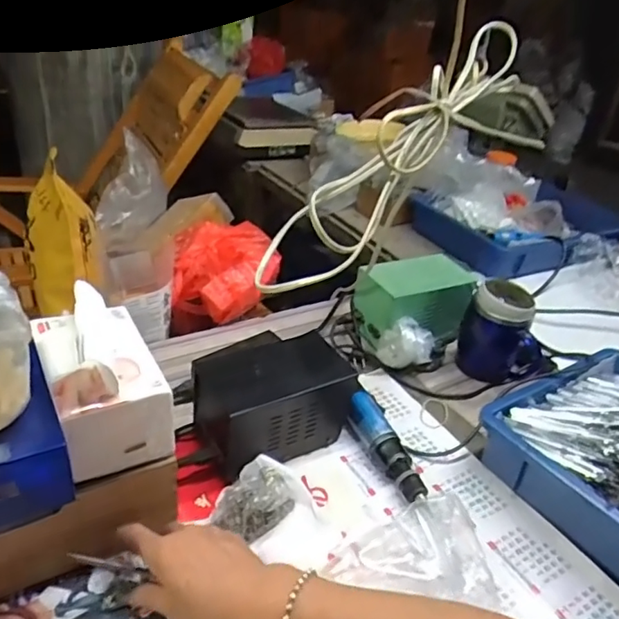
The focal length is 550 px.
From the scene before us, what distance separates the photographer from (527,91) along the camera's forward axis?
5.243 ft

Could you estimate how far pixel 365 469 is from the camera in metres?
0.637

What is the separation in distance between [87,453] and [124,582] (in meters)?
0.137

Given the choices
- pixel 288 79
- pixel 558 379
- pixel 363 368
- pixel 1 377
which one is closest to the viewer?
pixel 1 377

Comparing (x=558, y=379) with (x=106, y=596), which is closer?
(x=106, y=596)

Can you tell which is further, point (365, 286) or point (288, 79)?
point (288, 79)

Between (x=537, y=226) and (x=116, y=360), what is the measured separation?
120.6cm

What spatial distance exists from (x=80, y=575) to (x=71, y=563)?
2.6cm

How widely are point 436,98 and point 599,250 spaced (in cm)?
68.3

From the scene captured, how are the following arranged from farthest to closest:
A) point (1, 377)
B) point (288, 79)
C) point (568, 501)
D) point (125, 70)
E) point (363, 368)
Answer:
1. point (288, 79)
2. point (125, 70)
3. point (363, 368)
4. point (568, 501)
5. point (1, 377)

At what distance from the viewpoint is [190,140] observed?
4.268 ft

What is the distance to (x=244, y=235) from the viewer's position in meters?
0.899

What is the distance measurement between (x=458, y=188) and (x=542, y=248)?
11.37 inches

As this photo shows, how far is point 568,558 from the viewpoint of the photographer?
55.8 cm

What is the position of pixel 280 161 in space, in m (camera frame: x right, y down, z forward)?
(-0.086, -0.434, 1.625)

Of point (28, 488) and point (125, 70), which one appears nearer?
point (28, 488)

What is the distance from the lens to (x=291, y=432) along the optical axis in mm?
611

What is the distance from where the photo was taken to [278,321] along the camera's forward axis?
854mm

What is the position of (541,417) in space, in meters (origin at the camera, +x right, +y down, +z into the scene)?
(0.267, 0.124, 0.638)

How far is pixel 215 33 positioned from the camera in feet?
7.130

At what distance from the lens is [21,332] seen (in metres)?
0.360

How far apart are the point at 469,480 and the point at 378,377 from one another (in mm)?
201

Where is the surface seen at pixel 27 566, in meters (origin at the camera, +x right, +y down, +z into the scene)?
(-0.235, 0.214, 0.460)
